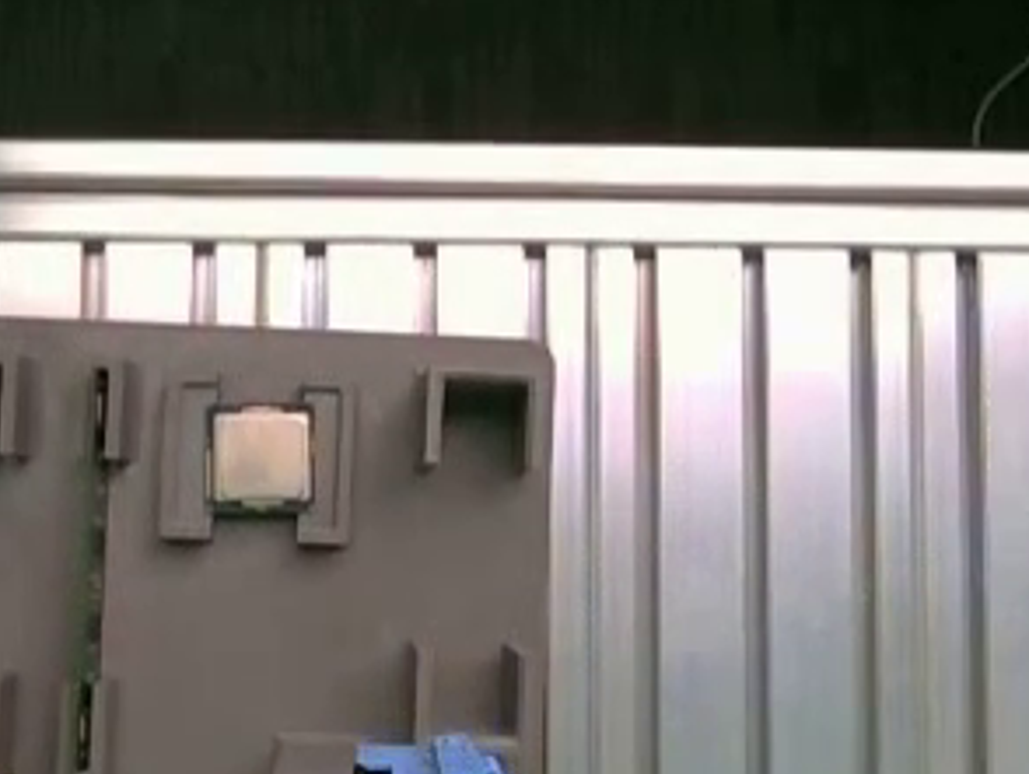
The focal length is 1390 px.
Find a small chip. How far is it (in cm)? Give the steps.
Location: (260, 446)
Edge pixels: (260, 408), (260, 509)
Size in the image = 509 - 408 = 101 px
Real size ~ 3.4 cm
Distance = focal length * real size / size in the image = 1390 * 3.4 / 101 = 46.8 cm
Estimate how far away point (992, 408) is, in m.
0.503
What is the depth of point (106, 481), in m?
0.480
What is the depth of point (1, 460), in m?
0.483
